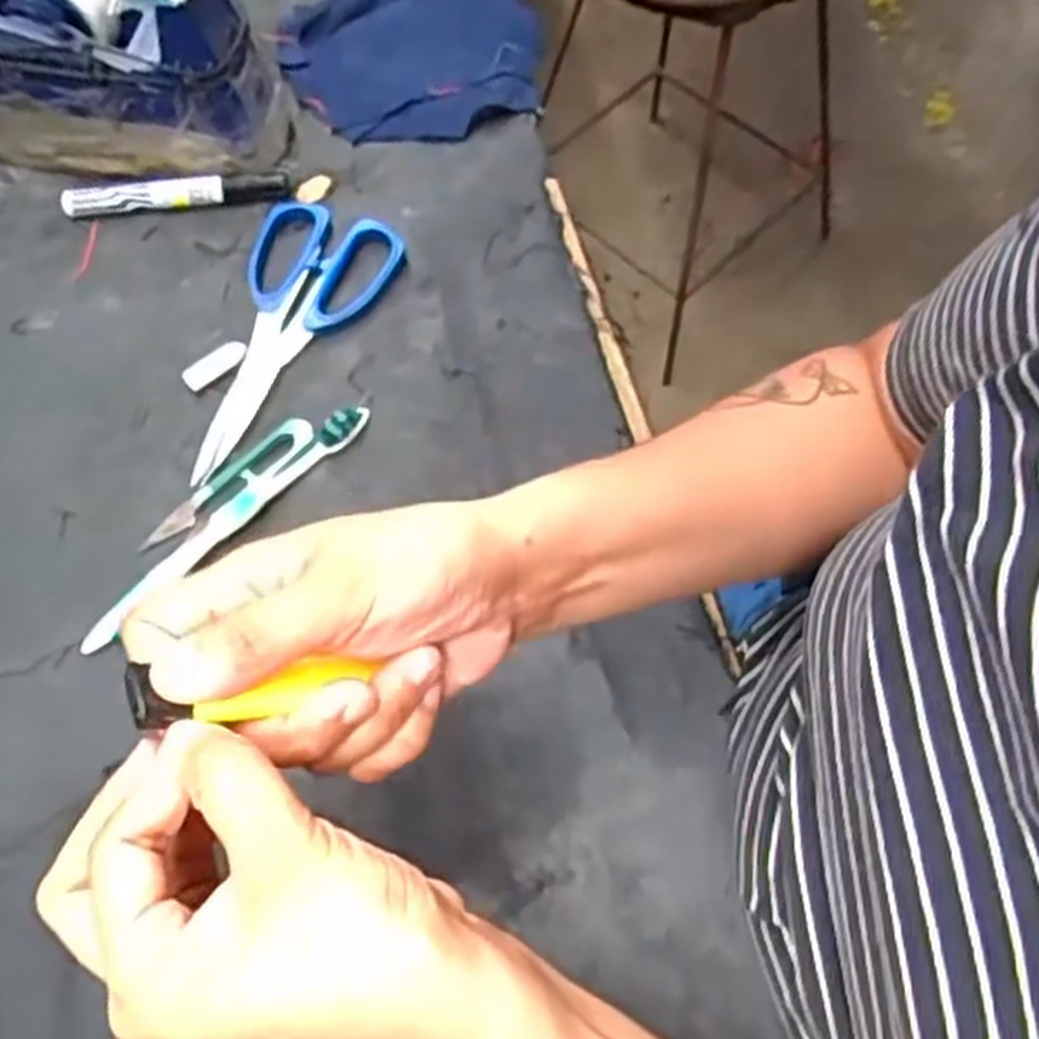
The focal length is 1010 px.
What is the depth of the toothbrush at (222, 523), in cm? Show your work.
Edge pixels: (79, 648), (368, 408)
Real size across the line of sight ≈ 18.9 cm
Size in pixels = √((368 - 79)² + (648 - 408)²) = 376 px
Distance = focal length × real size / size in pixels = 1010 × 18.9 / 376 = 50.8 cm
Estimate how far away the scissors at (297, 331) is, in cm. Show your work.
Edge pixels: (405, 248), (190, 475)
Real size across the line of sight ≈ 17.1 cm
Size in pixels = √((405 - 190)² + (475 - 248)²) = 313 px
Distance = focal length × real size / size in pixels = 1010 × 17.1 / 313 = 55.2 cm
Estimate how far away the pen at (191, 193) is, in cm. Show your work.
Edge pixels: (60, 205), (291, 183)
Real size across the line of sight ≈ 13.7 cm
Size in pixels = √((291 - 60)² + (205 - 183)²) = 232 px
Distance = focal length × real size / size in pixels = 1010 × 13.7 / 232 = 59.6 cm
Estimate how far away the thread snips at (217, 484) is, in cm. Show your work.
Edge pixels: (140, 546), (311, 426)
Real size across the line of sight ≈ 10.7 cm
Size in pixels = √((311 - 140)² + (546 - 426)²) = 209 px
Distance = focal length × real size / size in pixels = 1010 × 10.7 / 209 = 51.7 cm
